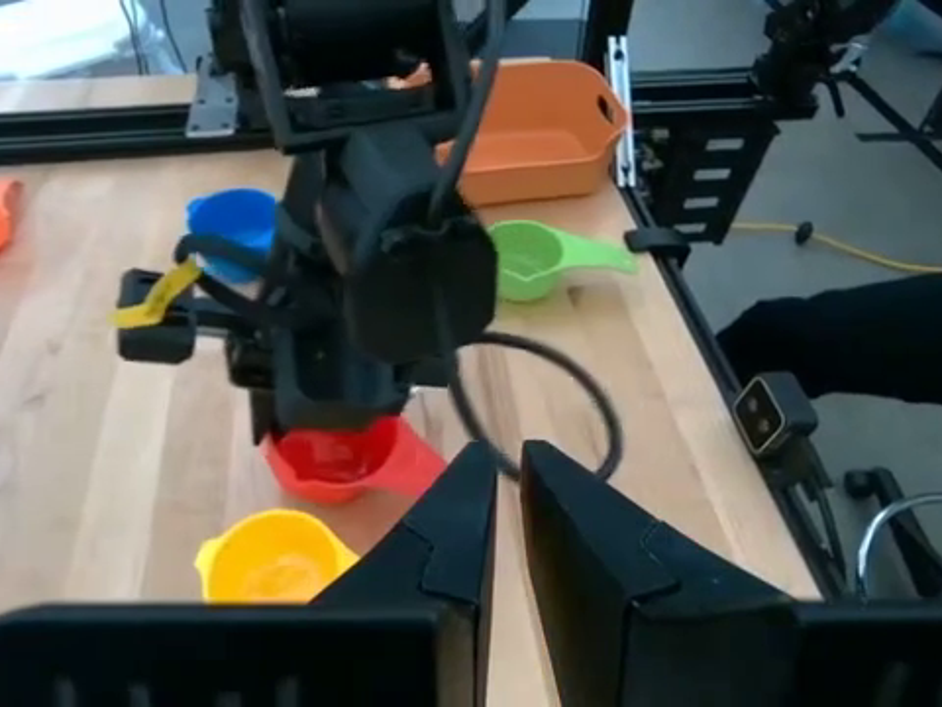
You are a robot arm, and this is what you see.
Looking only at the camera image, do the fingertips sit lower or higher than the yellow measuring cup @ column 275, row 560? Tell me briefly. The fingertips are higher in the camera image.
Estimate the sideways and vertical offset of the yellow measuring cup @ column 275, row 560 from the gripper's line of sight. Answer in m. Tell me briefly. Move 0.117 meters left and 0.187 meters down.
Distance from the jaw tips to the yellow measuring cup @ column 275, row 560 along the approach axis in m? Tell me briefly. Around 0.219 meters forward.
